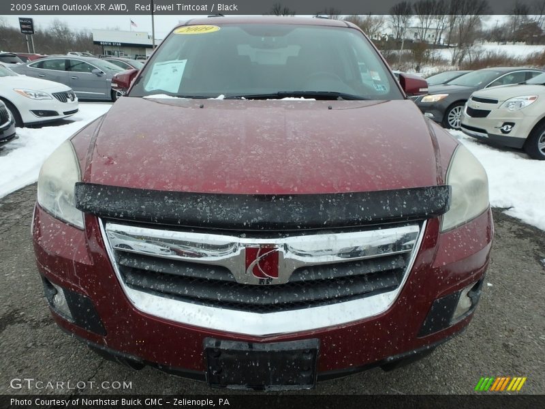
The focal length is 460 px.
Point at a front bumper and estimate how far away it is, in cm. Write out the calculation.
Pixel: (186, 342)
Endpoints: (53, 315), (469, 315)
Size in the image = 469 − 53 = 416 px
Actual size ≈ 156.3 cm
Distance from the camera = focal length × actual size ÷ size in the image = 460 × 156.3 ÷ 416 = 172.8 cm
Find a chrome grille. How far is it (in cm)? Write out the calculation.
Pixel: (246, 292)
Endpoints: (115, 268), (409, 268)
Size in the image = 409 − 115 = 294 px
Actual size ≈ 106.5 cm
Distance from the camera = focal length × actual size ÷ size in the image = 460 × 106.5 ÷ 294 = 166.6 cm
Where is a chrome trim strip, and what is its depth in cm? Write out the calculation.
Pixel: (262, 320)
Endpoints: (134, 306), (390, 306)
Size in the image = 390 − 134 = 256 px
Actual size ≈ 92.6 cm
Distance from the camera = focal length × actual size ÷ size in the image = 460 × 92.6 ÷ 256 = 166.4 cm
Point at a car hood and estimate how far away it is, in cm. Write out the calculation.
Pixel: (263, 146)
Endpoints: (91, 146), (434, 151)
Size in the image = √((434 − 91)² + (151 − 146)²) = 343 px
Actual size ≈ 142.7 cm
Distance from the camera = focal length × actual size ÷ size in the image = 460 × 142.7 ÷ 343 = 191.4 cm
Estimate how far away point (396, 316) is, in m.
1.699
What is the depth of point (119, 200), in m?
1.628
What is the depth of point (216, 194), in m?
1.616
